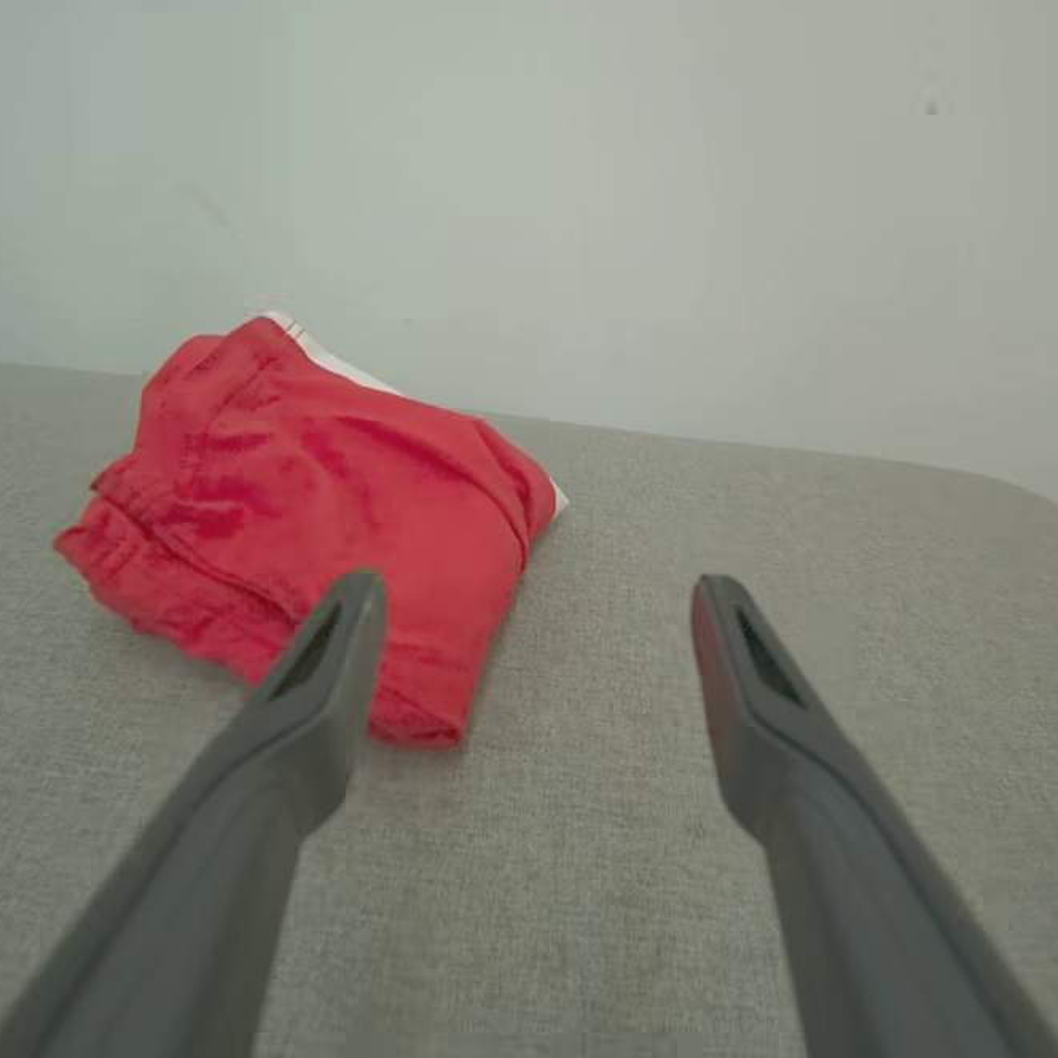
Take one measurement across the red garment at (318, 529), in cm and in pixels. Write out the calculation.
Actual span ≈ 13.1 cm
Opposite edges: (136, 442), (502, 617)
Apparent span = sqrt((502 - 136)^2 + (617 - 442)^2) = 406 px
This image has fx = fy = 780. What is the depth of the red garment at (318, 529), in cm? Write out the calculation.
Depth = focal length * actual span / apparent span = 780 * 13.1 / 406 = 25.2 cm
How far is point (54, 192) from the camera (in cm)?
61.6
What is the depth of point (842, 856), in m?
0.067
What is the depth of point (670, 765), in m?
0.236
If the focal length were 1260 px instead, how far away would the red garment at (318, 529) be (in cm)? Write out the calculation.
Depth = focal length * actual span / apparent span = 1260 * 13.1 / 406 = 40.7 cm
